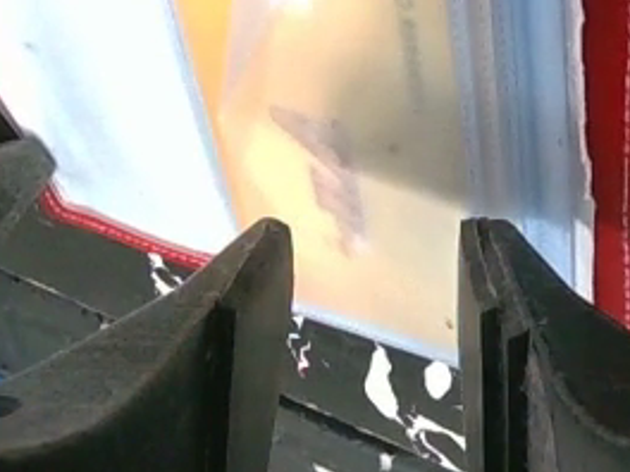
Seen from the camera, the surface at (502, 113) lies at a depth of 14.1 cm.
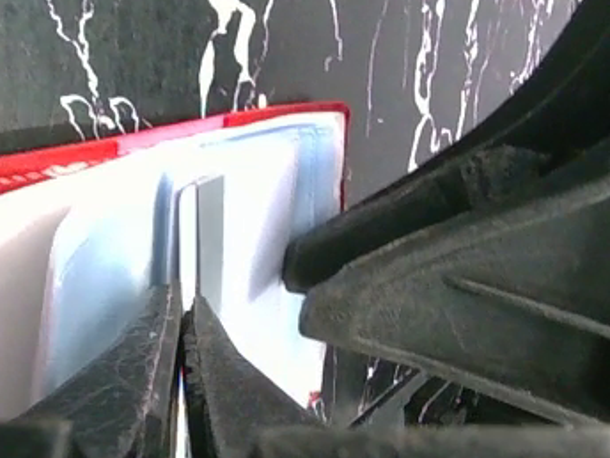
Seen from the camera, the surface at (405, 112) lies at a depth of 27.6 cm.
